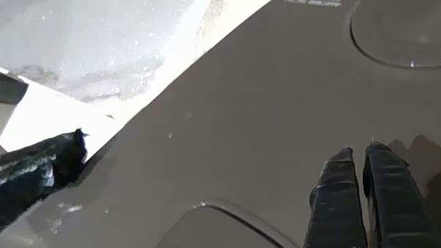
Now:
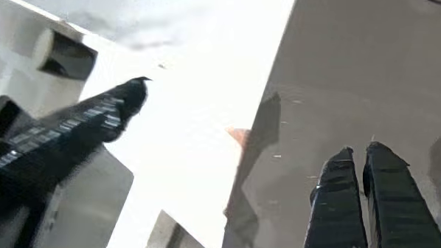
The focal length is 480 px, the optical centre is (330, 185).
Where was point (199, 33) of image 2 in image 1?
[149, 85]
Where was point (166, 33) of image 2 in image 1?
[116, 84]
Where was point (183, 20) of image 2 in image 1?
[134, 72]
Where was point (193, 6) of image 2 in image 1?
[145, 59]
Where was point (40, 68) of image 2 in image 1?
out of view
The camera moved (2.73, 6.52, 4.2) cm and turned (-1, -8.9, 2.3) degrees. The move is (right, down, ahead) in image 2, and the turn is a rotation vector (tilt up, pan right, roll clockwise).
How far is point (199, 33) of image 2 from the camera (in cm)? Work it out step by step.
Same point in image 1: (149, 85)
Lens distortion: small
Without the rotation = (149, 85) rotated by (1, 8.9, -2.3) degrees = (226, 87)
Disparity in y = 87 - 33 = 54 px
Pixels from centre = 87 - 185 = -98 px
Depth = (focal length * move down - pixels from centre * move ahead) / disparity = (480 * 6.52 - (-98) * 4.2) / 54 = (3129.6 - (-411.6)) / 54 = 3541.2 / 54 = 65.6 cm
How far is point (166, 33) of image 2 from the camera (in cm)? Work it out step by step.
Same point in image 1: (116, 84)
Lens distortion: small
Without the rotation = (116, 84) rotated by (1, 8.9, -2.3) degrees = (196, 88)
Disparity in y = 88 - 33 = 55 px
Pixels from centre = 88 - 185 = -97 px
Depth = (focal length * move down - pixels from centre * move ahead) / disparity = (480 * 6.52 - (-97) * 4.2) / 55 = (3129.6 - (-407.4)) / 55 = 3537 / 55 = 64.3 cm
